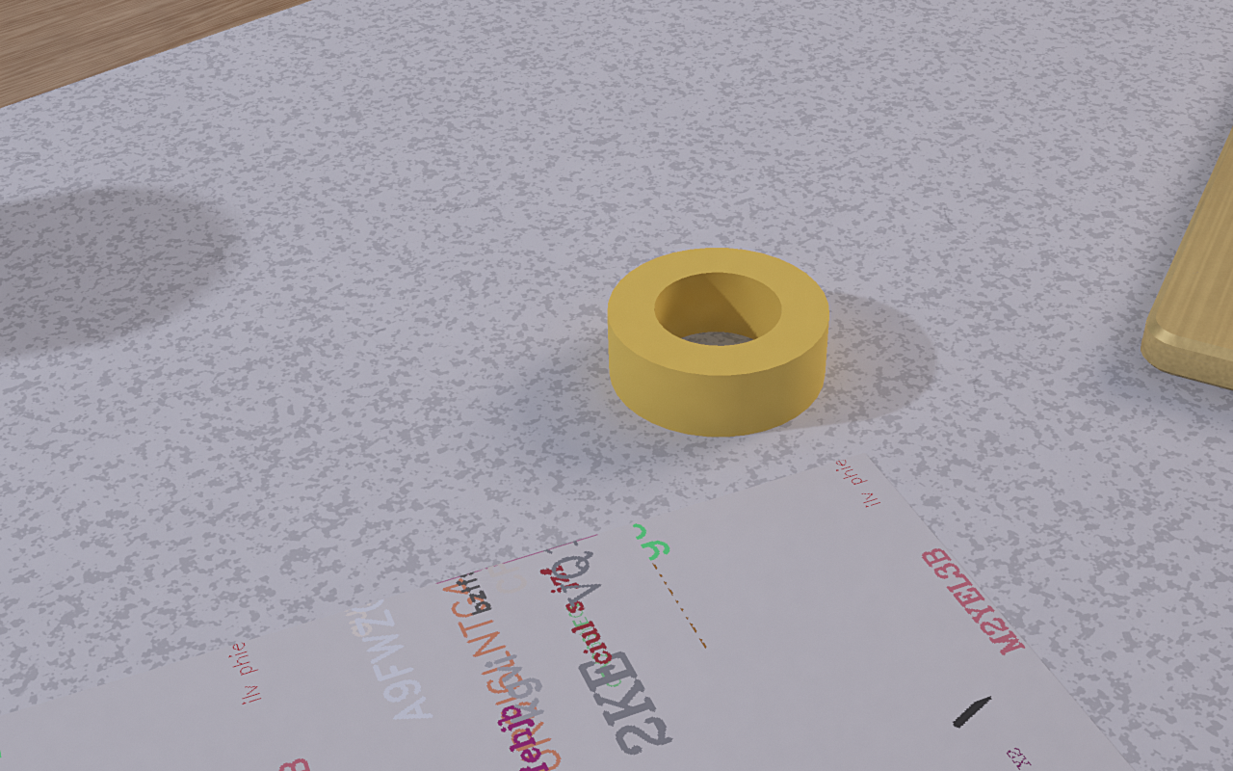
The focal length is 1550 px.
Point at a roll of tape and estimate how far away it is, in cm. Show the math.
Position in the image: (718, 375)
Endpoints: (608, 342), (826, 342)
Size in pixels = 826 - 608 = 218 px
Real size ≈ 5.3 cm
Distance from the camera = focal length · real size / size in pixels = 1550 · 5.3 / 218 = 37.7 cm
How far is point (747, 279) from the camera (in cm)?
39.9
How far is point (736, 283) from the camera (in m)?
0.402
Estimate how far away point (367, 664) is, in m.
0.322
